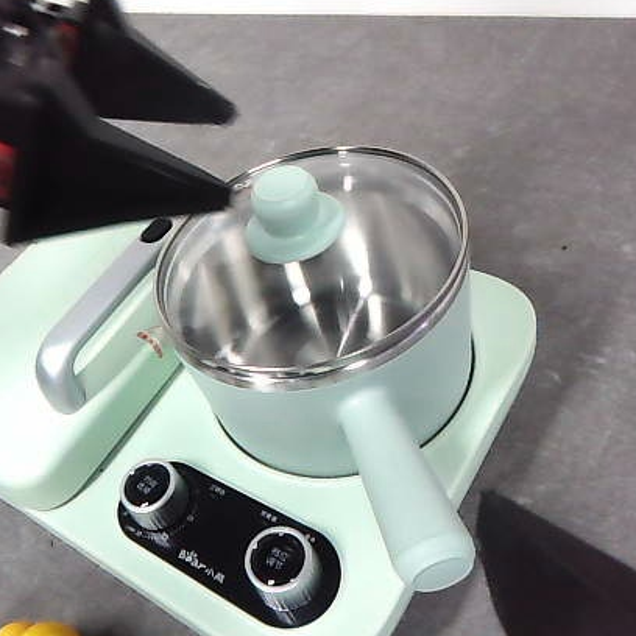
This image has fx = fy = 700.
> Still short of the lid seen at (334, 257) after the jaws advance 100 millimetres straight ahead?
Yes
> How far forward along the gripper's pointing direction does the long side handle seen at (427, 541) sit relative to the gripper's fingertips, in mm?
Roughly 116 millimetres.
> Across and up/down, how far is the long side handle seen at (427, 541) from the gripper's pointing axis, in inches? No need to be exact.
Move 3 inches to the right and 4 inches down.
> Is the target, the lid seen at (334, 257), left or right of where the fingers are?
The answer is right.
